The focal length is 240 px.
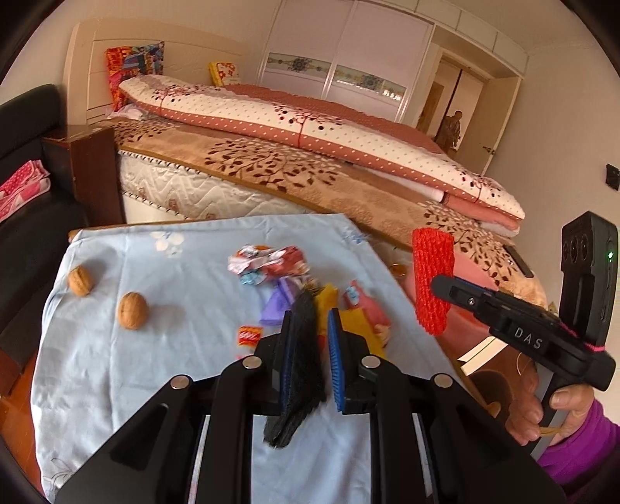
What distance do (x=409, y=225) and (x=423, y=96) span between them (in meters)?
2.83

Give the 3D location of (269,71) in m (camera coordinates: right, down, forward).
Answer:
(-0.488, -2.185, 2.192)

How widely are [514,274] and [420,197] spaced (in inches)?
15.33

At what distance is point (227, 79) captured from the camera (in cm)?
144.7

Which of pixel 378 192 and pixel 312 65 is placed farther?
pixel 312 65

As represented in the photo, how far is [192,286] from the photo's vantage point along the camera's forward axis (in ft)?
0.84

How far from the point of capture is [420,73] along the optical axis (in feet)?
5.97

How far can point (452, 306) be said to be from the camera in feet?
0.95

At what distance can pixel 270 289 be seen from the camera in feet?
0.95

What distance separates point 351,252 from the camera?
0.38m

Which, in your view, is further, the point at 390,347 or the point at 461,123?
the point at 461,123

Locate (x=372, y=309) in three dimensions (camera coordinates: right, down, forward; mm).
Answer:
(74, 65, 276)

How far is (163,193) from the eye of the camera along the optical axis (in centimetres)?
62.6

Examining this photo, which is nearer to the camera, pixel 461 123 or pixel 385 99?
pixel 385 99

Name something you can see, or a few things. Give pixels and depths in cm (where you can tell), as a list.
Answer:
- pink plastic basin (471, 277)
- small red packet (248, 335): 20.8 cm
- red foam mesh sleeve (431, 281)
- pale blue floral tablecloth (155, 372): 16.7 cm

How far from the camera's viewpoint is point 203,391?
6.9 centimetres

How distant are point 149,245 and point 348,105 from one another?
2.66 meters

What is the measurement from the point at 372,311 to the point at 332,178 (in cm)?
42.1
